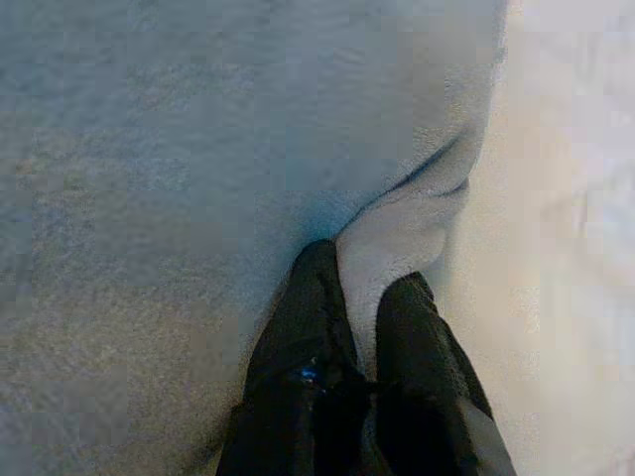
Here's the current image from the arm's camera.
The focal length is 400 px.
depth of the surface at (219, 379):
7 centimeters
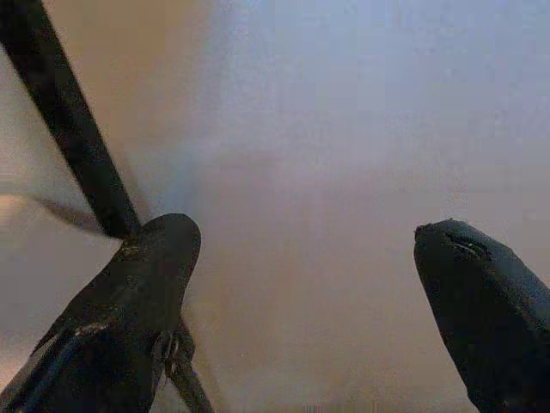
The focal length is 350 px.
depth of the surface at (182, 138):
25 centimeters
